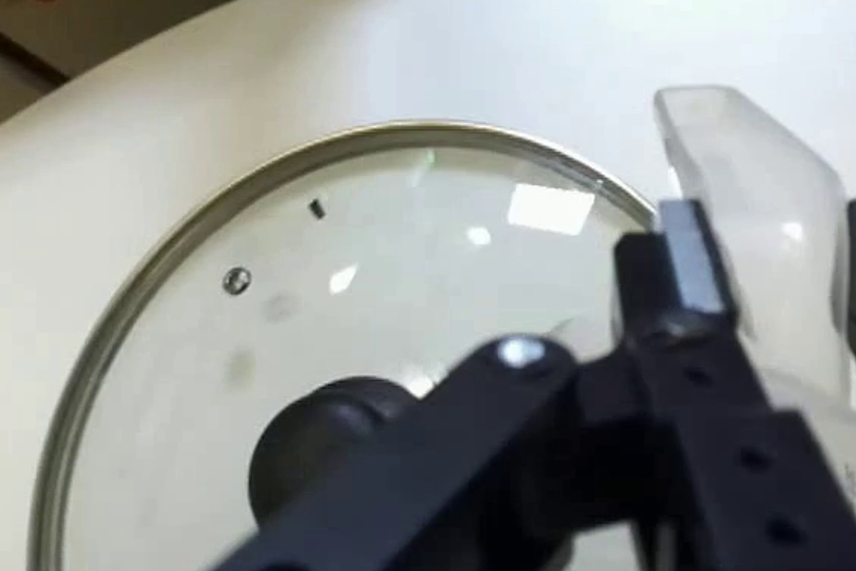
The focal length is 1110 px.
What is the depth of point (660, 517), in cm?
11.5
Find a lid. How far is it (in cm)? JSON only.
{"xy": [412, 239], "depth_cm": 39.2}
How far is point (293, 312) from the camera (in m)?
0.394
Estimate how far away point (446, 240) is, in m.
0.389
